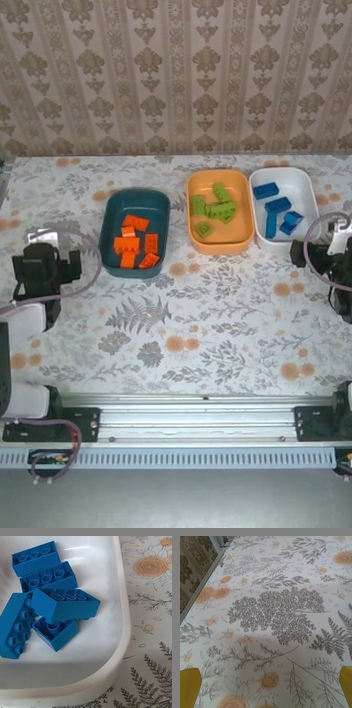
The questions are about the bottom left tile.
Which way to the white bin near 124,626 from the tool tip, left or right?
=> Easy: right.
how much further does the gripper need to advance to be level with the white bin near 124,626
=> 0.049 meters more.
